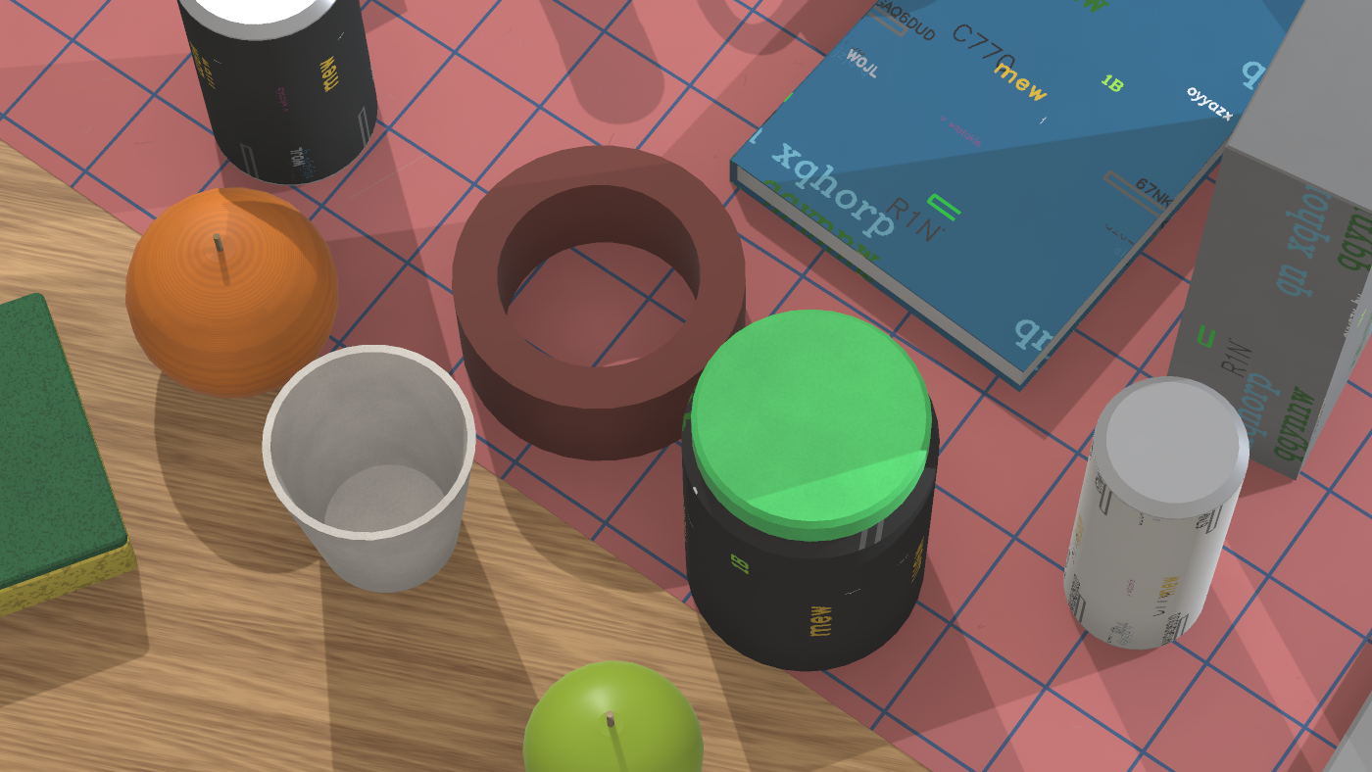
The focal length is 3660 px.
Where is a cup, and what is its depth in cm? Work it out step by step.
Location: (373, 462)
Edge pixels: (310, 364), (451, 552)
Span in pixels = √((451 - 310)² + (552 - 364)²) = 235 px
Actual span ≈ 9.0 cm
Depth = focal length · actual span / span in pixels = 3660 · 9.0 / 235 = 140.2 cm
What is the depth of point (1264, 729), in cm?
133.9
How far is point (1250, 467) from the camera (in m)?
1.38
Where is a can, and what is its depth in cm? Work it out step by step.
Location: (1153, 510)
Edge pixels: (1082, 490), (1225, 536)
Span in pixels = √((1225 - 1082)² + (536 - 490)²) = 150 px
Actual span ≈ 5.2 cm
Depth = focal length · actual span / span in pixels = 3660 · 5.2 / 150 = 126.9 cm
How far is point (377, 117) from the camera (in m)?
1.45
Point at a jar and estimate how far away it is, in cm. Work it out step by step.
Location: (808, 489)
Edge pixels: (683, 490), (934, 490)
Span in pixels = 934 - 683 = 251 px
Actual span ≈ 8.6 cm
Depth = focal length · actual span / span in pixels = 3660 · 8.6 / 251 = 125.4 cm
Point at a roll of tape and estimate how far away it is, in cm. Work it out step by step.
Location: (568, 217)
Edge pixels: (598, 146), (598, 459)
Span in pixels = 459 - 146 = 313 px
Actual span ≈ 11.9 cm
Depth = focal length · actual span / span in pixels = 3660 · 11.9 / 313 = 139.2 cm
